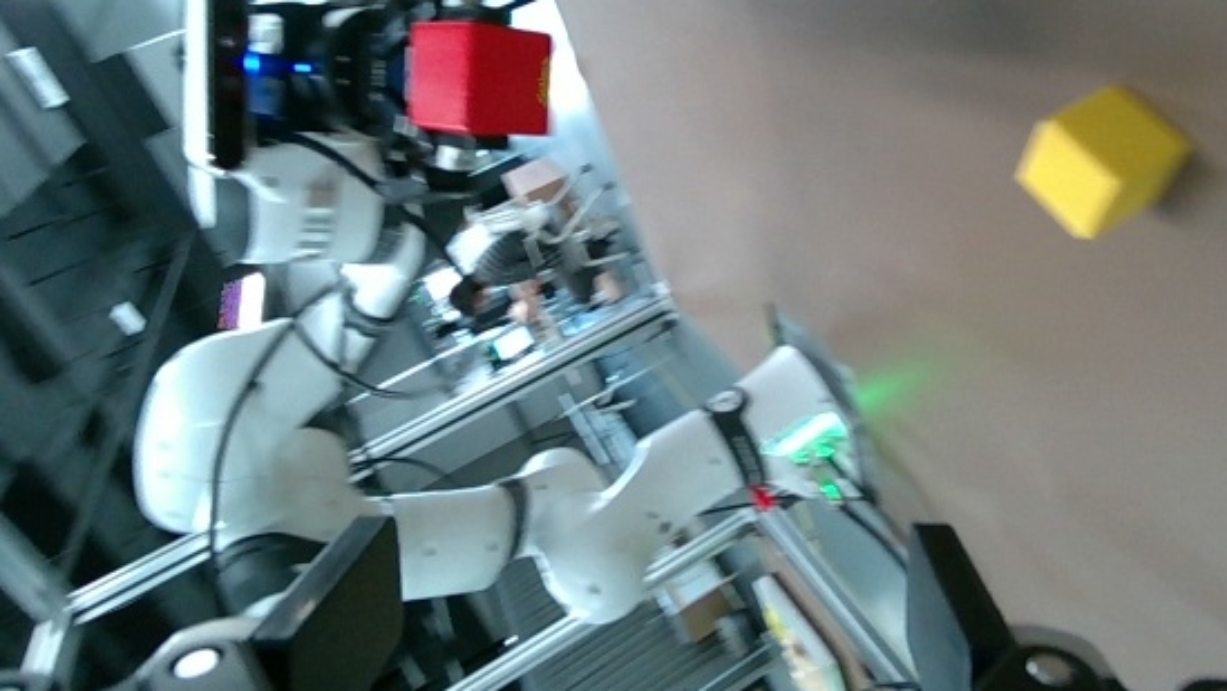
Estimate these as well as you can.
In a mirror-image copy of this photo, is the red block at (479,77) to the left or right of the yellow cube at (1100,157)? right
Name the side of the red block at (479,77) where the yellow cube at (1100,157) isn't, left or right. left
